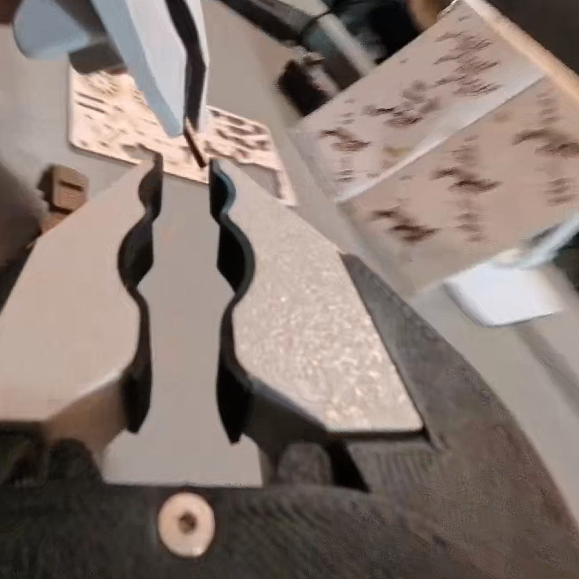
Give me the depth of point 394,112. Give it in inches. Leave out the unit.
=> 15.0
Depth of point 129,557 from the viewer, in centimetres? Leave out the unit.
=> 5.1
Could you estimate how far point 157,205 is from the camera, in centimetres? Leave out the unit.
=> 11.9
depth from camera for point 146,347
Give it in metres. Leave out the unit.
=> 0.074
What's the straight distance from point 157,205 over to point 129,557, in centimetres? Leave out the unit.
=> 8.6
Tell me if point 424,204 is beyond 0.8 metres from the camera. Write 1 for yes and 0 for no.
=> 0
